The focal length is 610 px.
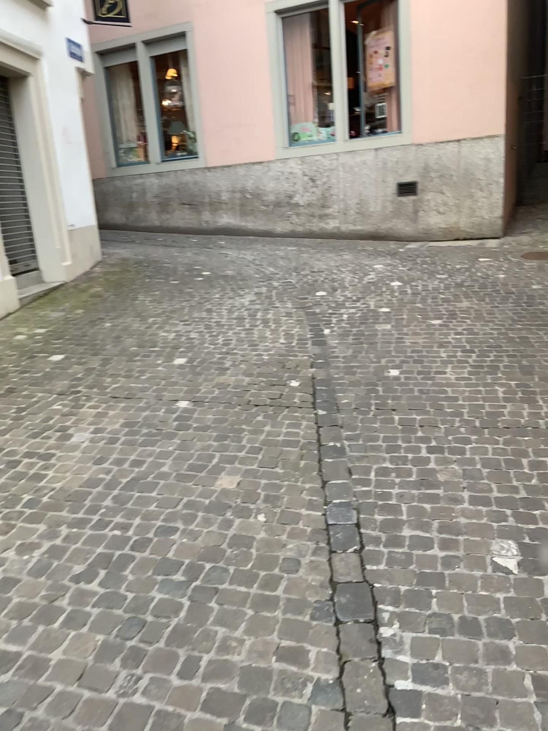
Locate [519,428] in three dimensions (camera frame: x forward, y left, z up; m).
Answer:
(3.06, -1.24, -0.35)

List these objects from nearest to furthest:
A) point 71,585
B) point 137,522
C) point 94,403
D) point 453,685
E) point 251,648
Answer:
point 453,685, point 251,648, point 71,585, point 137,522, point 94,403

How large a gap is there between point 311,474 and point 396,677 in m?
1.17

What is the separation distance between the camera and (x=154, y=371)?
428 cm

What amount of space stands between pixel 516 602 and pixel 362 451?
1.16m

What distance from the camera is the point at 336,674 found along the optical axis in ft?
5.90

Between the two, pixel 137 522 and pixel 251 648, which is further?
pixel 137 522

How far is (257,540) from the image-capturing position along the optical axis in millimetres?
2410

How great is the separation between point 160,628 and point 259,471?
1027mm

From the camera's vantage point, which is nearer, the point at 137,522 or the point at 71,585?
the point at 71,585

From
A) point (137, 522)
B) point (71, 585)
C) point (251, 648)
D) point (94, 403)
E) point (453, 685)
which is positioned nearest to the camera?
point (453, 685)

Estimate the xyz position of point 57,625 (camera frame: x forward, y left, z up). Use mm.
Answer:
(2020, 713, -885)

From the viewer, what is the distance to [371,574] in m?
2.19

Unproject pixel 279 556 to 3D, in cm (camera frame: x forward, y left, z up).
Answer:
(231, -3, -75)

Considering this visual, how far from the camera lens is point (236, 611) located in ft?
6.72

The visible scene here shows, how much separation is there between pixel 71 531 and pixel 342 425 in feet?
4.89

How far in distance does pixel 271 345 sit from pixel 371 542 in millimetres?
2455

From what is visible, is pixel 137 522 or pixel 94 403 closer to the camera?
pixel 137 522

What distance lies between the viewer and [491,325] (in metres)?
4.58

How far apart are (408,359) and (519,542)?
2.00 meters

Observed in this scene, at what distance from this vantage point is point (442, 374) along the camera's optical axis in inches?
151

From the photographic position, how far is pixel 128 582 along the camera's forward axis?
220 cm

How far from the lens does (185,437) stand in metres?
3.29
